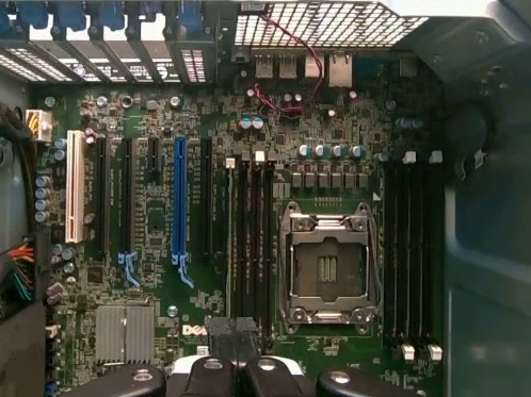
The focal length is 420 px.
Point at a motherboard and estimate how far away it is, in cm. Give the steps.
Pixel: (196, 205)
Endpoints: (51, 232), (441, 228)
Apparent span = sqrt((441 - 51)**2 + (232 - 228)**2) = 390 px
Real span ~ 30.6 cm
Distance = focal length * real span / apparent span = 420 * 30.6 / 390 = 33.0 cm
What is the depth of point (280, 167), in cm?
33.1
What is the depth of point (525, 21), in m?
0.197
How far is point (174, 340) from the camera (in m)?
0.329
